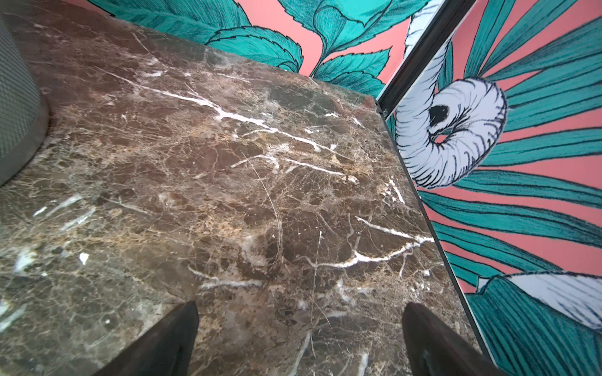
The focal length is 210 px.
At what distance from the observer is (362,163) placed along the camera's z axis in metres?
0.314

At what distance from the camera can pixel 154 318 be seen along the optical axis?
14.8 cm

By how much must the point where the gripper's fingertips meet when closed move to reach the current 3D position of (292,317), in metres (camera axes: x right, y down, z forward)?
(-0.004, 0.046, 0.083)

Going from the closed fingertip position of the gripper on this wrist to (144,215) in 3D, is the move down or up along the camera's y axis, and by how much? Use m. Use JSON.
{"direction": "up", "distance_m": 0.034}

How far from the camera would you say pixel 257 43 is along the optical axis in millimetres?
382

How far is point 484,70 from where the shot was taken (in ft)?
1.031

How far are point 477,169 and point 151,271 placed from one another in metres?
0.412

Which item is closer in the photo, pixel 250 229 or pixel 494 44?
pixel 250 229

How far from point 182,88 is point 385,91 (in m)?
0.408

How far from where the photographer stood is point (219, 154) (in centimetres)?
23.9

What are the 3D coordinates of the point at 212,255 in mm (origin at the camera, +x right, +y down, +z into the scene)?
(-73, 49, 181)

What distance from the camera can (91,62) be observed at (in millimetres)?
245

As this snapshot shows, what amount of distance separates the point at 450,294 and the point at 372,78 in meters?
0.401

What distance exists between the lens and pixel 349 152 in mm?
317

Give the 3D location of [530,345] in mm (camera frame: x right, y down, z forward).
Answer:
(264, 160, 239)

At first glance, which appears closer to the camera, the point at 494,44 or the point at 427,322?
the point at 427,322

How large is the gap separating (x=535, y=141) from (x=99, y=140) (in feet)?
1.561

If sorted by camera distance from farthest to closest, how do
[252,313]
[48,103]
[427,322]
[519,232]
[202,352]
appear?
[519,232], [48,103], [252,313], [202,352], [427,322]

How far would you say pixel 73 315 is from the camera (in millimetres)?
135

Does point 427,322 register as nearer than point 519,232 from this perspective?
Yes

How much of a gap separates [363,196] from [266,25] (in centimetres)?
31.9

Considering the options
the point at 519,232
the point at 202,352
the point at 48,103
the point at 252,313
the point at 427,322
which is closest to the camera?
the point at 427,322

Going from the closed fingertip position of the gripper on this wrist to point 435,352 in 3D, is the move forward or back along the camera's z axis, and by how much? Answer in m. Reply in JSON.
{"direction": "back", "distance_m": 0.024}

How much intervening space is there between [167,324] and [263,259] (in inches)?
4.65

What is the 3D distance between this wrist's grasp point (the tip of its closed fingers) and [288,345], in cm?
9.4

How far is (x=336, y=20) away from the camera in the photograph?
368 mm

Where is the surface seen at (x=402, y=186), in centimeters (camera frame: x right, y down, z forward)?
(15.6, -1.0, 31.7)
